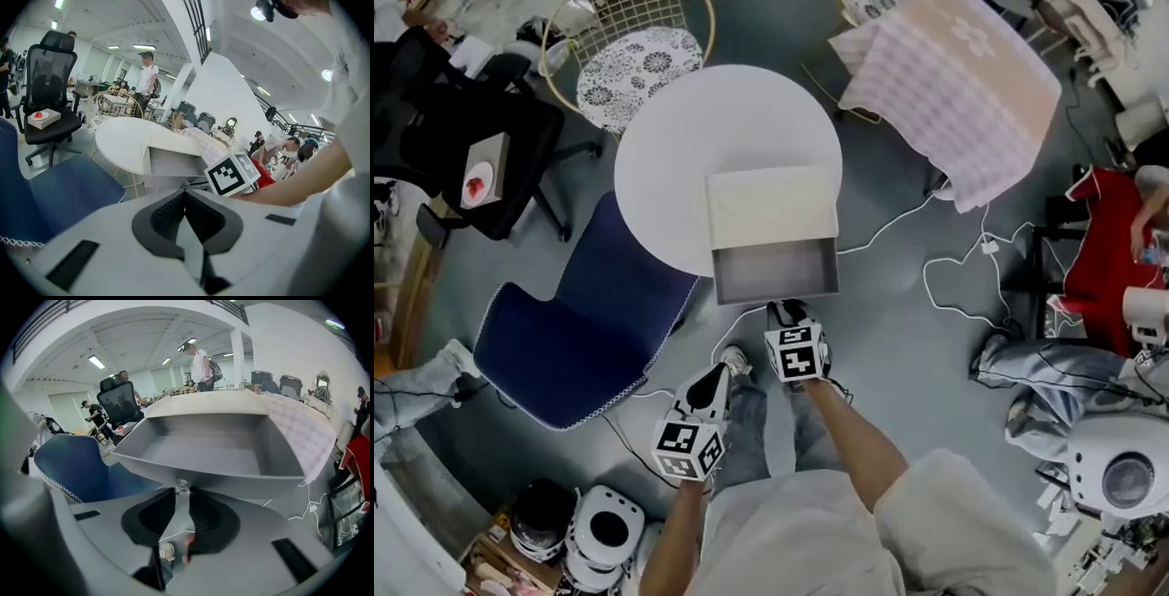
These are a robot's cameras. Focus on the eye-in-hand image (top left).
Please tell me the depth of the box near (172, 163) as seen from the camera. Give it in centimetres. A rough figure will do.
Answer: 36 centimetres.
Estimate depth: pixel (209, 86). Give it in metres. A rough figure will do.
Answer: 3.20 metres.
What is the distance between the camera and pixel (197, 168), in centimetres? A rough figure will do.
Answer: 40 centimetres.
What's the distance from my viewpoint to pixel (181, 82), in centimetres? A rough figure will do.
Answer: 268 centimetres.
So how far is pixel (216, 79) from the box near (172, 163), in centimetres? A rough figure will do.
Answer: 411 centimetres.
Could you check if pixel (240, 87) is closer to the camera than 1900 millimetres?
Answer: No.
